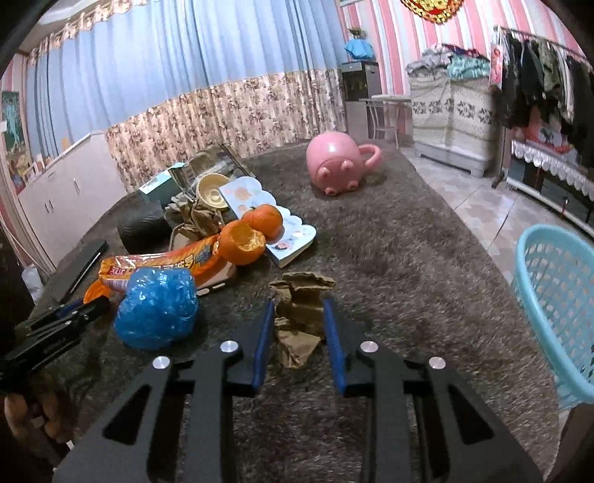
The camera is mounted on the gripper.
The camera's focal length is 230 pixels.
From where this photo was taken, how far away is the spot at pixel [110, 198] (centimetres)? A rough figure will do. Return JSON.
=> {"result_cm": 144}
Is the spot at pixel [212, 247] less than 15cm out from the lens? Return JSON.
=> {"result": false}
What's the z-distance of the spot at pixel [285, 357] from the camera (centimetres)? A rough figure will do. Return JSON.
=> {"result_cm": 13}
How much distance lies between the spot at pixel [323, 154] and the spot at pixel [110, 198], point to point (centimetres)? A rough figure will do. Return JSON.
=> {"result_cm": 202}
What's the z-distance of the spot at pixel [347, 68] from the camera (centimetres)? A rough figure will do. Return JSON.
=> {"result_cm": 213}
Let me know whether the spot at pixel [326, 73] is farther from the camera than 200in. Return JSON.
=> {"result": false}
